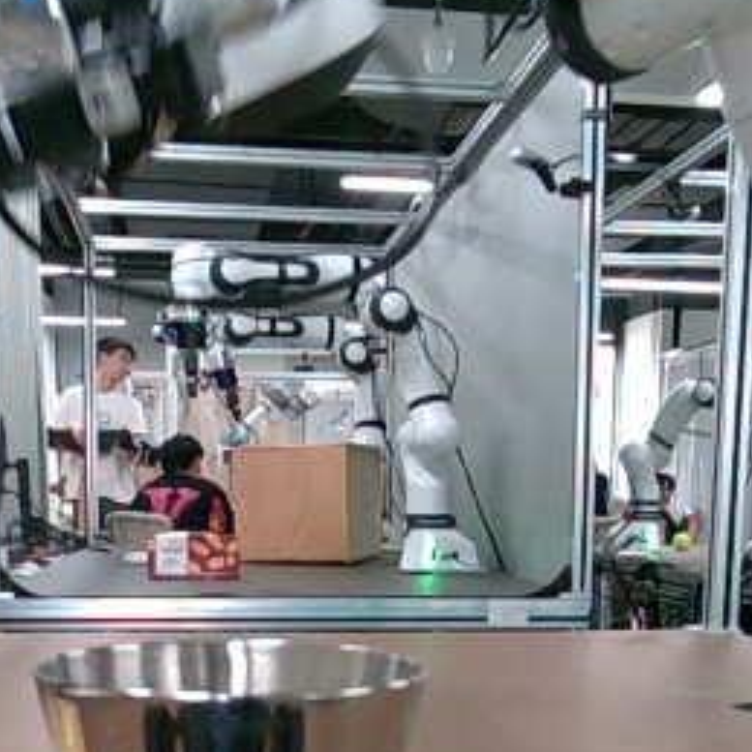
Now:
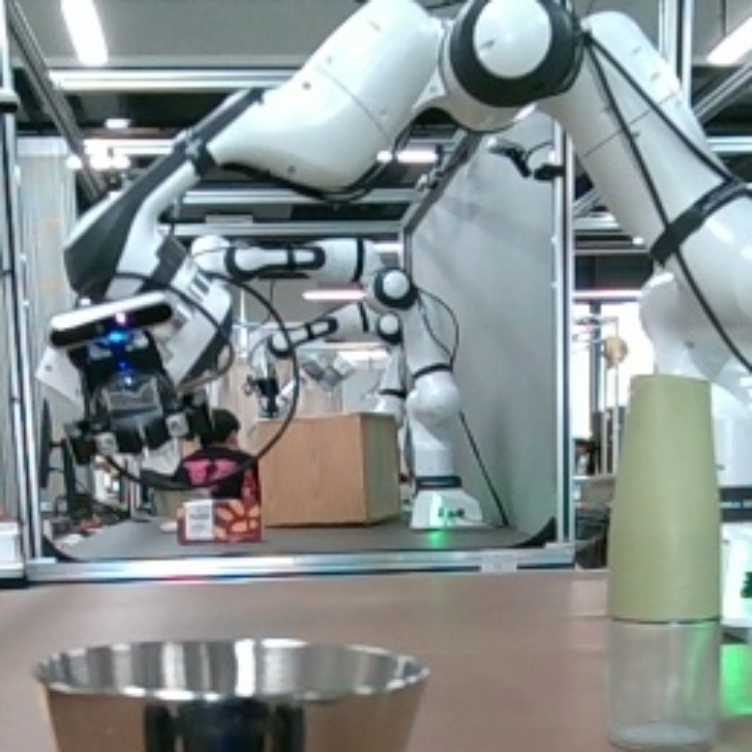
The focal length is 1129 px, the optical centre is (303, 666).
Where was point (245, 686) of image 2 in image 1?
moved
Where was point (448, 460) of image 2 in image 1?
[443, 497]
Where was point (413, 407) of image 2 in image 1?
[408, 439]
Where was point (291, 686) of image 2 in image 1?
moved
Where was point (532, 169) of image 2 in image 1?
[559, 183]
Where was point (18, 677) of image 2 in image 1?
out of view
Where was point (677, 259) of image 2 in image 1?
out of view
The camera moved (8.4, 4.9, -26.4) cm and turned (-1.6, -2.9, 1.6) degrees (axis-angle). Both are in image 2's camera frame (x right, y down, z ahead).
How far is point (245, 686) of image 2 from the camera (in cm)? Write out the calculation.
Match in image 1: it moved, so can't triangulate
Estimated depth ~ 15.1 cm
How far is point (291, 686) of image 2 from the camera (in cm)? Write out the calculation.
Match in image 1: it moved, so can't triangulate
Estimated depth ~ 14.9 cm
